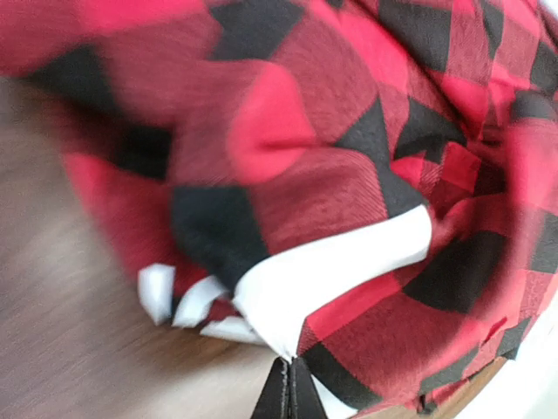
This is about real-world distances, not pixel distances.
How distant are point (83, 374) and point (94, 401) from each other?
0.62 inches

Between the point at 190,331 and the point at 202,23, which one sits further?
the point at 190,331

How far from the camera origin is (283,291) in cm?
9.3

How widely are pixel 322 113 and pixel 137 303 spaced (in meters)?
0.104

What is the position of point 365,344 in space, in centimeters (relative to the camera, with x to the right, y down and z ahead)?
(2.8, 4.5, 9.5)

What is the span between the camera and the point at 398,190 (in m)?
0.104

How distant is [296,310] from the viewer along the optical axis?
95mm

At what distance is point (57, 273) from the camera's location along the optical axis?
97mm

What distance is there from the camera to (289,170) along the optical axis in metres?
0.094

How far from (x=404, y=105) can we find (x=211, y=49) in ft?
0.300

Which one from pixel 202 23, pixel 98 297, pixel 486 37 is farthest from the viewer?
pixel 486 37

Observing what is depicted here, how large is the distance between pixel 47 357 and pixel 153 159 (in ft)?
0.349

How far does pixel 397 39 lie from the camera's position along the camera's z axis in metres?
0.122

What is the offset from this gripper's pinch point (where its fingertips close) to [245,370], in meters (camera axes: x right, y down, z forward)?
(-0.020, 0.017, 0.029)

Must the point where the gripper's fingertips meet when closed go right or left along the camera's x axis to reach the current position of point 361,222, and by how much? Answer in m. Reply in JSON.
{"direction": "right", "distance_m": 0.024}

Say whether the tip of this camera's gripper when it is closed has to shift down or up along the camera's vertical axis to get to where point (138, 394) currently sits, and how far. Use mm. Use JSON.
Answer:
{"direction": "down", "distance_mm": 29}

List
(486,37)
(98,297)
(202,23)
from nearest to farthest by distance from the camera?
(202,23) → (98,297) → (486,37)

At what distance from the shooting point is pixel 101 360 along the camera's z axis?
0.337 ft

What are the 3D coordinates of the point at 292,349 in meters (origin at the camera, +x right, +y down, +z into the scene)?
(0.002, 0.045, 0.094)

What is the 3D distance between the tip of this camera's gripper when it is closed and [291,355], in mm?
6

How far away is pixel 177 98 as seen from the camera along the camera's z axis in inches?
3.32

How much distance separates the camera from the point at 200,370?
0.116m

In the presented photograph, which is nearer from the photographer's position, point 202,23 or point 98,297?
point 202,23

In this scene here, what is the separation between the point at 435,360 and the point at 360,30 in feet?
0.475

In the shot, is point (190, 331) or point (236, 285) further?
point (190, 331)

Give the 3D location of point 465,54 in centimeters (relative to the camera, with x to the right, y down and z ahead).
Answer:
(9.9, -9.1, 12.5)
